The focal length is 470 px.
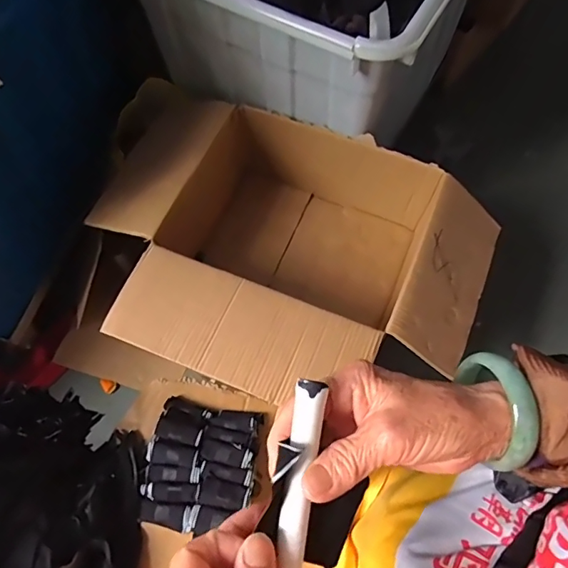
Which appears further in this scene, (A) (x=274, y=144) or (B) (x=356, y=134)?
(A) (x=274, y=144)

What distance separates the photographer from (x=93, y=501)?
26.51 inches

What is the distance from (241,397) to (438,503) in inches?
18.74

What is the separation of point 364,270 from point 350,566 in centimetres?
76.7

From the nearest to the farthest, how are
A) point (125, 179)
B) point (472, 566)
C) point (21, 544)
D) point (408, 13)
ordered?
point (472, 566) < point (21, 544) < point (408, 13) < point (125, 179)

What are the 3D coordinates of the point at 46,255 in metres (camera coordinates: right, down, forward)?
(-0.595, -0.072, 1.183)

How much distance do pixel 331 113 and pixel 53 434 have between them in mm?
767

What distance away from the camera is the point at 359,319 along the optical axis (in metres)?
1.102

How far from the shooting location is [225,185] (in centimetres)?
107.9

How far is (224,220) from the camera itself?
1.088m

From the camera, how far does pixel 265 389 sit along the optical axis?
0.764m

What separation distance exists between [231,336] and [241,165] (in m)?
0.462

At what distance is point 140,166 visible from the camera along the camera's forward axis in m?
1.058

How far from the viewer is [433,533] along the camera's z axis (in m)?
0.330

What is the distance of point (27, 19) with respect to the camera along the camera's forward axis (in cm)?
84.7

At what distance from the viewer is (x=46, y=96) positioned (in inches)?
36.95

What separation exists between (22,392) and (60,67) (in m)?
0.629

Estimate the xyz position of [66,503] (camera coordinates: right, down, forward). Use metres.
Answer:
(-0.312, 0.314, 0.673)

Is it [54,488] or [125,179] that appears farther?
[125,179]

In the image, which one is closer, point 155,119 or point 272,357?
point 272,357

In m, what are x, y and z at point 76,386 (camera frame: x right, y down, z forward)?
(-0.575, 0.284, 1.308)

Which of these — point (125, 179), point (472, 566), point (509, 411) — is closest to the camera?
point (509, 411)

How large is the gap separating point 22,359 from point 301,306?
3.155ft
